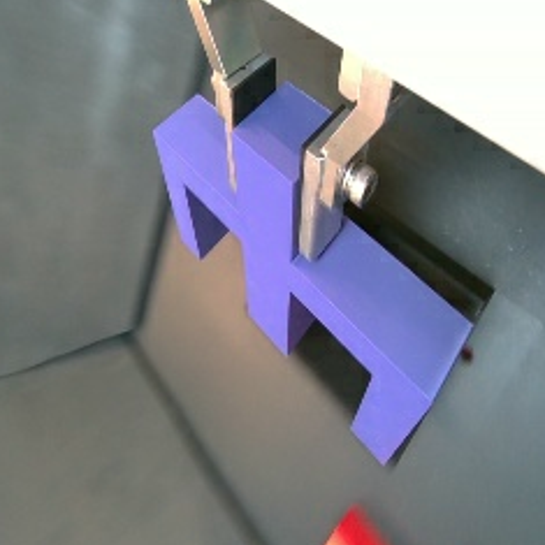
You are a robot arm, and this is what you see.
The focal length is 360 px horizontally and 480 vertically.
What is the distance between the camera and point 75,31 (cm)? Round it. 30 cm from the camera.
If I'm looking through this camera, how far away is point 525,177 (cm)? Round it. It's about 19 cm away.
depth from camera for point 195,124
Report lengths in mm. Depth: 186 mm.
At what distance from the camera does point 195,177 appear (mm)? About 175 mm.
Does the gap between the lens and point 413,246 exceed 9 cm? yep
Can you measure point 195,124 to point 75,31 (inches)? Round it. ~8 in
